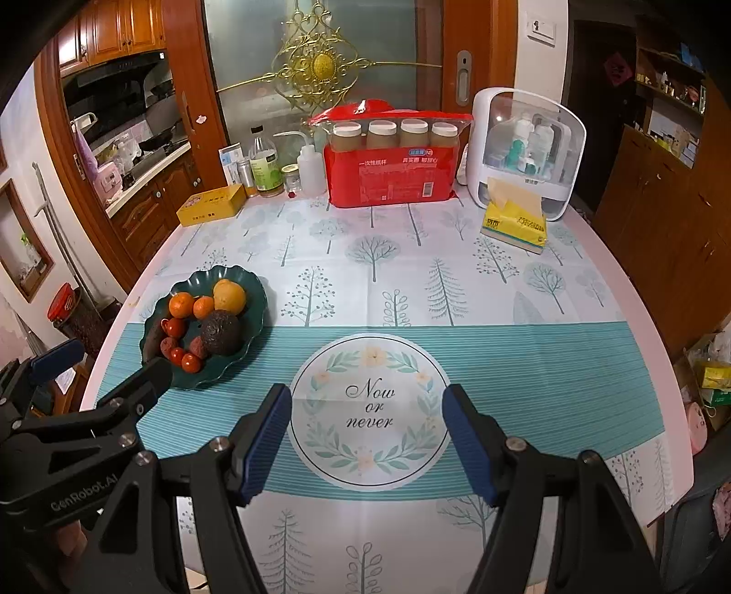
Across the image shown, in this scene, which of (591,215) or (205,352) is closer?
(205,352)

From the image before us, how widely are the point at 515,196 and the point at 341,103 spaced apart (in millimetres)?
481

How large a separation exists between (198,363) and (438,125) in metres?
0.60

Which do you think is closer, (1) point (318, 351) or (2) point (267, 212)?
(1) point (318, 351)

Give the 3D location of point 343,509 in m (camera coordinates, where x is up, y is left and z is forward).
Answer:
(-0.204, 0.025, 0.242)

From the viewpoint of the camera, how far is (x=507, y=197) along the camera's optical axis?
470mm

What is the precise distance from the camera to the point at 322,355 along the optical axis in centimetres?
36.2

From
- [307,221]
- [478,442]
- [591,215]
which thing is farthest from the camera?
[591,215]

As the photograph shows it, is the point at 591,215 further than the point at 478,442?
Yes

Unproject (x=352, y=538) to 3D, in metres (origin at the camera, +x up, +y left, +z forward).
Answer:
(-0.230, 0.015, 0.220)

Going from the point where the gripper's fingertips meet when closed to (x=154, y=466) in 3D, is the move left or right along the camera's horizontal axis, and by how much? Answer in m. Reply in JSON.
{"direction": "left", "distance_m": 0.070}

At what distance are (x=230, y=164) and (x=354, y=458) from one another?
76.9cm

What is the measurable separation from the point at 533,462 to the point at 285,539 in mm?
281

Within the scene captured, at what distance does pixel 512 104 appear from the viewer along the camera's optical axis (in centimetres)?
42.1

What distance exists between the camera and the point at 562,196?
482 millimetres

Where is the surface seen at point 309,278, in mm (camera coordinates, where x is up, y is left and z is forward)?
(61, 95, 456)

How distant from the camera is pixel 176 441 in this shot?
281mm

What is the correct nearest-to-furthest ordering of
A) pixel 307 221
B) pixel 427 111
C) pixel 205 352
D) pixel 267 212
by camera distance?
pixel 205 352 < pixel 427 111 < pixel 307 221 < pixel 267 212

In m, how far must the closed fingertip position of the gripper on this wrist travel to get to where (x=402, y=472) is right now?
0.19

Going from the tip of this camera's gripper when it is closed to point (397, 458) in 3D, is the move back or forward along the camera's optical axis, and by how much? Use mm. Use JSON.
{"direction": "forward", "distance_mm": 147}

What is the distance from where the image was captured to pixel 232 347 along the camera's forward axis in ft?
1.11

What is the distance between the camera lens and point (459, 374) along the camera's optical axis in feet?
1.10

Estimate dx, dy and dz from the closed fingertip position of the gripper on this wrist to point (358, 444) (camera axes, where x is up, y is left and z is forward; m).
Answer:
(-0.108, 0.010, 0.159)

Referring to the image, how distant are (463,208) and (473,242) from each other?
134 millimetres

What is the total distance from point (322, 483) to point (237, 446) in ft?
0.75

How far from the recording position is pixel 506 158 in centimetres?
50.1

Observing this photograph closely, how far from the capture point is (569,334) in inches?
14.11
